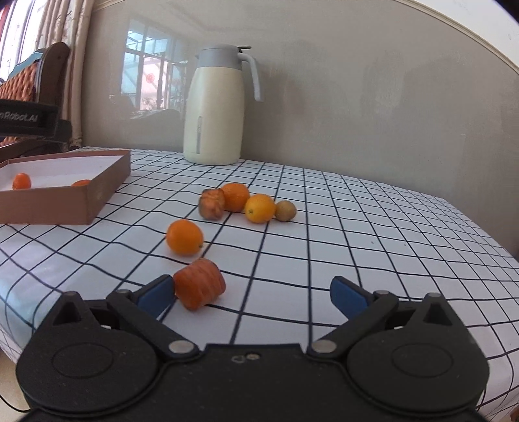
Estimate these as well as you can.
Determine the physical width of the small brown fruit at [285, 210].
A: 0.013 meters
B: 0.025 meters
B: 0.025 meters
At what distance from the camera does the cream thermos jug at [215, 109] appear?
A: 0.454 meters
B: 0.226 meters
A: 0.454 meters
How far into the scene is the box at [51, 201], counting from the camera?
A: 0.316 meters
B: 0.493 meters
C: 0.203 meters
D: 0.130 meters
C: 0.203 meters
